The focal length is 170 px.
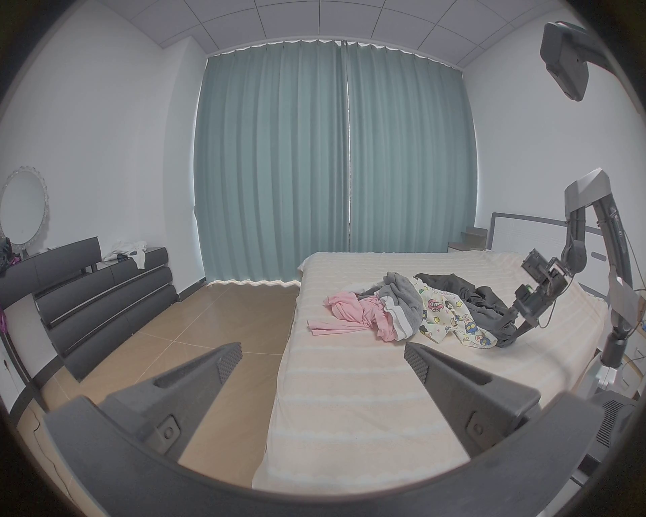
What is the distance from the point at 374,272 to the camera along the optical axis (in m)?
1.017

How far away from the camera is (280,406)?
0.280m

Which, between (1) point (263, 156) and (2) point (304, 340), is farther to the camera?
(1) point (263, 156)

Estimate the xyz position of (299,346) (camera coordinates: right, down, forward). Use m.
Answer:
(-0.062, 0.245, 0.452)

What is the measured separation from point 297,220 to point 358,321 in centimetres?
140.7

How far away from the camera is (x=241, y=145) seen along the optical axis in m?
1.511

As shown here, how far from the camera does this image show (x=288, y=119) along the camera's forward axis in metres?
1.460

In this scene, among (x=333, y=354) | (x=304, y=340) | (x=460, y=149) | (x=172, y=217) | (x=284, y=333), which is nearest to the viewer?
(x=333, y=354)

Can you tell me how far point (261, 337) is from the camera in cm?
105.5

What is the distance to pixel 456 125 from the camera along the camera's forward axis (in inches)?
57.01

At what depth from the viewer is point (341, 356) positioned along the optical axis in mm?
404

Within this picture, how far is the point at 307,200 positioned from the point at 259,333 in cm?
127.5

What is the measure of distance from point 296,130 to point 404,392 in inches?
79.46

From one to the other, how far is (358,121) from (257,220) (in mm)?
1471

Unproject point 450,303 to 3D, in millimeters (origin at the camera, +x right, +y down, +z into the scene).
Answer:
(444, 156, 507)

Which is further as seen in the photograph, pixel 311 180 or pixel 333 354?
pixel 311 180

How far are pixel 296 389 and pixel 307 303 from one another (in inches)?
15.13

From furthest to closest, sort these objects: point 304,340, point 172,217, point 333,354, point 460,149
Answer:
point 460,149
point 172,217
point 304,340
point 333,354

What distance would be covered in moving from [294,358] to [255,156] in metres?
1.832

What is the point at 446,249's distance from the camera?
1.899 metres

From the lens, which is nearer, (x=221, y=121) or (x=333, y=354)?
(x=333, y=354)

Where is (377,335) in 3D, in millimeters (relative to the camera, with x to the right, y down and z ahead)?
(155, 217, 453)

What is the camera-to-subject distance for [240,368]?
2.604 feet
